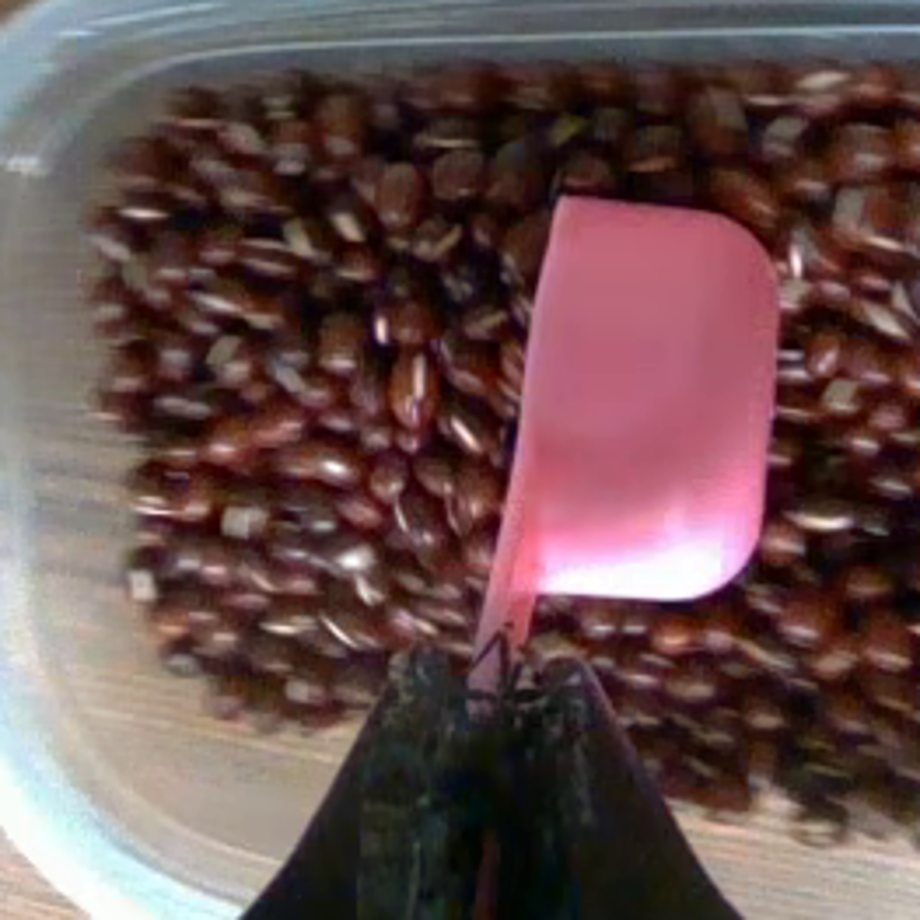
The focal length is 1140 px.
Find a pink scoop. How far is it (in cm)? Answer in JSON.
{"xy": [645, 425], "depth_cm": 11.6}
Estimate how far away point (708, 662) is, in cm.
14.0
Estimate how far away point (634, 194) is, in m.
0.132
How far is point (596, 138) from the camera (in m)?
0.131
